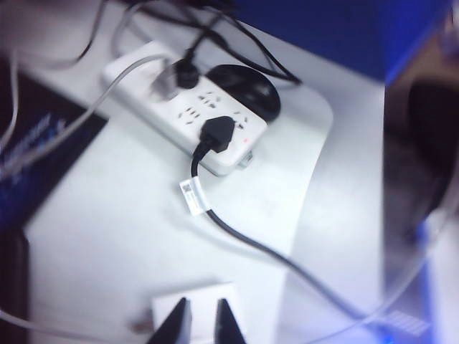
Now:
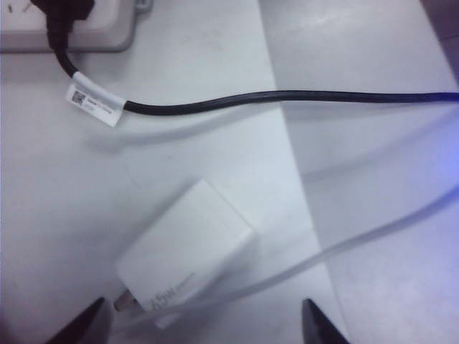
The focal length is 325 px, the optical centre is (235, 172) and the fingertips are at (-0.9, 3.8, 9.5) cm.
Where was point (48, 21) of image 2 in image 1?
[201, 142]
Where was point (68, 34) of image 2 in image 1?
[205, 154]
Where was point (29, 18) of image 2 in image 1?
[187, 129]
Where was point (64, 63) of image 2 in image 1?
[193, 167]
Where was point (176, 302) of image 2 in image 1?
out of view
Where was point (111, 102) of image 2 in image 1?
[202, 203]
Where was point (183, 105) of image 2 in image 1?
[238, 232]
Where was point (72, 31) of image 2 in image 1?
[206, 153]
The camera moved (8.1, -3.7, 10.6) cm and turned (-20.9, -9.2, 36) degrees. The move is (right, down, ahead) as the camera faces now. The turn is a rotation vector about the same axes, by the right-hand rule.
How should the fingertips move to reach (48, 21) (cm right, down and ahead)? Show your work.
Match in image 1: (201, 142)
Lens distortion: small
Without the rotation = (201, 142) rotated by (20.9, 9.2, -36) degrees = (199, 34)
Disparity in x = 199 - 48 = 151 px
Pixels from centre = 199 - 235 = -36 px
Depth = (focal length × move right - pixels from centre × move ahead) / disparity = (325 × 8.1 - (-36) × 10.6) / 151 = (2632.5 - (-381.6)) / 151 = 3014.1 / 151 = 20.0 cm
Right of the camera = (x - centre x) × depth / focal length = (48 - 235) × 20.0 / 325 = -11.5 cm
Down from the camera = (y - centre y) × depth / focal length = (21 - 172) × 20.0 / 325 = -9.3 cm
Offset = (right, down, depth) - fingertips = (-11.5, -9.3, 20.0) - (-0.9, 3.8, 9.5) = (-10.6, -13.1, 10.5) cm
Between the fingers? no
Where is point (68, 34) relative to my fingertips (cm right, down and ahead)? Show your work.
Match in image 1: (205, 154)
Lens distortion: small
Without the rotation = (205, 154) rotated by (20.9, 9.2, -36) degrees = (211, 42)
Disparity in x = 211 - 68 = 143 px
Pixels from centre = 211 - 235 = -24 px
Depth = (focal length × move right - pixels from centre × move ahead) / disparity = (325 × 8.1 - (-24) × 10.6) / 143 = (2632.5 - (-254.4)) / 143 = 2886.9 / 143 = 20.2 cm
Right of the camera = (x - centre x) × depth / focal length = (68 - 235) × 20.2 / 325 = -10.4 cm
Down from the camera = (y - centre y) × depth / focal length = (34 - 172) × 20.2 / 325 = -8.6 cm
Offset = (right, down, depth) - fingertips = (-10.4, -8.6, 20.2) - (-0.9, 3.8, 9.5) = (-9.5, -12.4, 10.7) cm
Between the fingers? no
